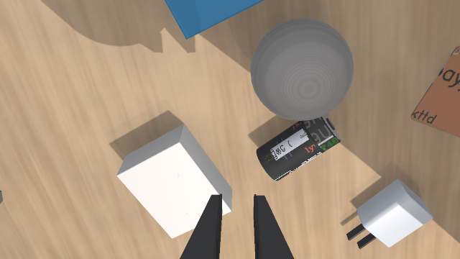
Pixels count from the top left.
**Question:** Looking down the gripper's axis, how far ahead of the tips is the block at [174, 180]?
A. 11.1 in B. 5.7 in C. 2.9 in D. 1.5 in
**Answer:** C. 2.9 in

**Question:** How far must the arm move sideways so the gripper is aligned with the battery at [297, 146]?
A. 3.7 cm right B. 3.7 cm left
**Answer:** A. 3.7 cm right

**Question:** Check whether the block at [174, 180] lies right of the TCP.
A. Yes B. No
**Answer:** B. No

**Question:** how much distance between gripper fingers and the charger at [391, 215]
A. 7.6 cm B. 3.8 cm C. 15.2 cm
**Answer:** C. 15.2 cm

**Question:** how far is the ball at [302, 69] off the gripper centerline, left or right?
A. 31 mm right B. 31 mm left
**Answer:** A. 31 mm right

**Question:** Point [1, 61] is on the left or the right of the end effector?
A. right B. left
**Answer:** B. left

